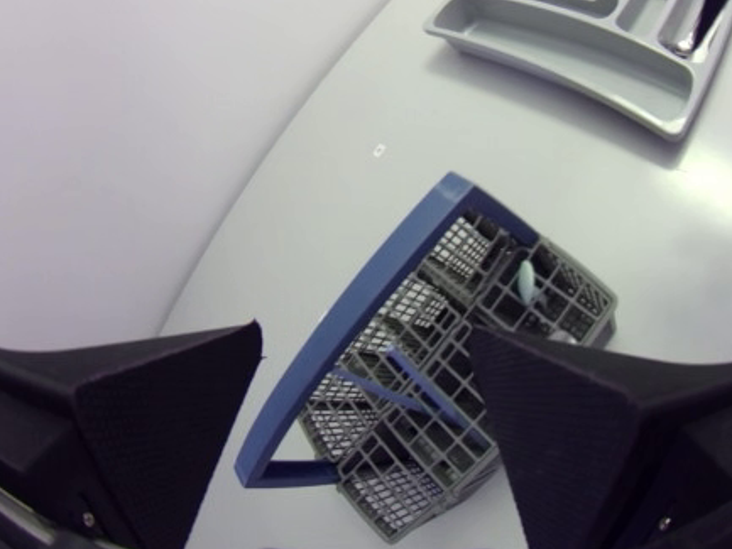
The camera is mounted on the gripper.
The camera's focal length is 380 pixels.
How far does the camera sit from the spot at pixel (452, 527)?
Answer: 30.4cm
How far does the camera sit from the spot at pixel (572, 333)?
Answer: 18.9cm
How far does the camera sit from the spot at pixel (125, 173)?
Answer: 57.2cm
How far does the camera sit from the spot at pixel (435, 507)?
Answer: 21.0cm
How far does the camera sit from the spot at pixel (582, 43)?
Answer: 32.5cm
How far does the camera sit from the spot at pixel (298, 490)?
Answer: 43.2cm
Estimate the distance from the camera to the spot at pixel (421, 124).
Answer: 46.5cm
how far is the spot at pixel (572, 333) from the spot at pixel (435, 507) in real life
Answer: 13.7cm
